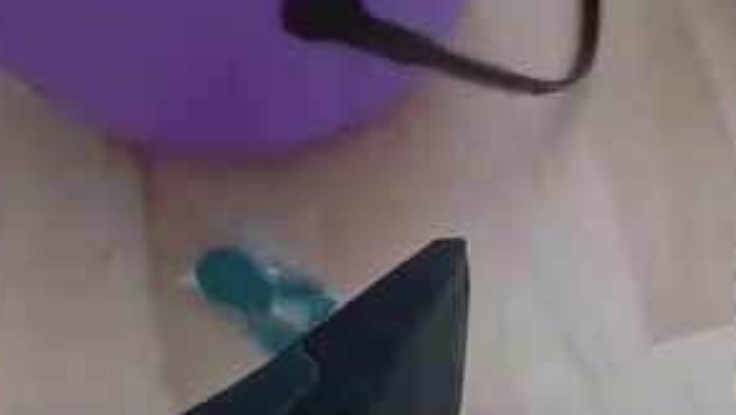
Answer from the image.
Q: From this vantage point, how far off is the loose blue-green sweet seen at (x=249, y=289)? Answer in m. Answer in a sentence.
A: The distance between the lens and the loose blue-green sweet seen at (x=249, y=289) is 0.258 m.
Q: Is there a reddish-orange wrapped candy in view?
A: no
